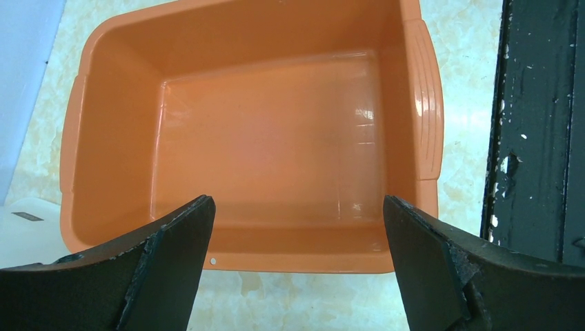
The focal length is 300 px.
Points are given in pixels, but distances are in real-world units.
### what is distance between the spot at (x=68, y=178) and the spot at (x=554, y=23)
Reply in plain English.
I get 0.56 metres.

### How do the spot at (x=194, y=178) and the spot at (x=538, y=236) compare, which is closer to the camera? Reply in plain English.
That's the spot at (x=538, y=236).

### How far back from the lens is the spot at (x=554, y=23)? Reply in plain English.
About 0.32 metres from the camera.

